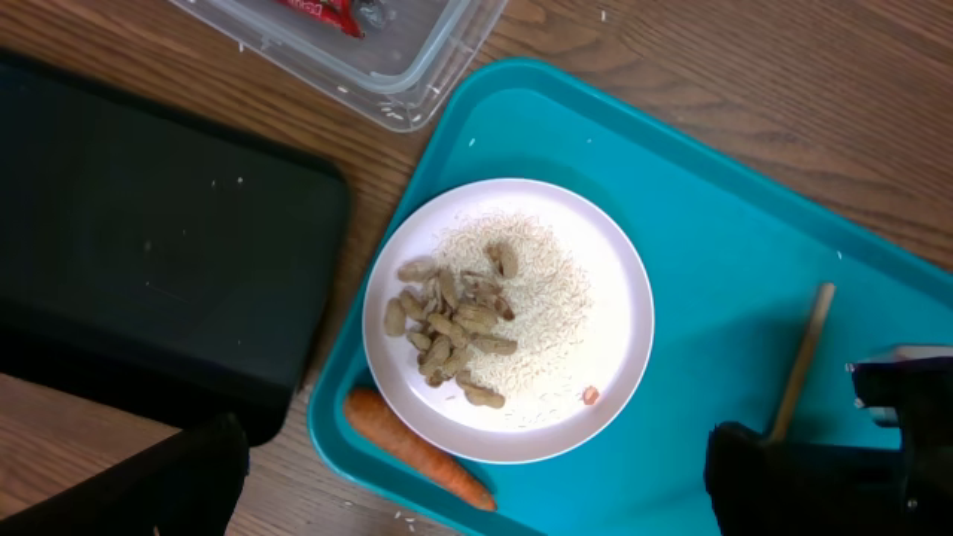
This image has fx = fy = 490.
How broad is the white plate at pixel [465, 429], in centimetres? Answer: 18.7 centimeters
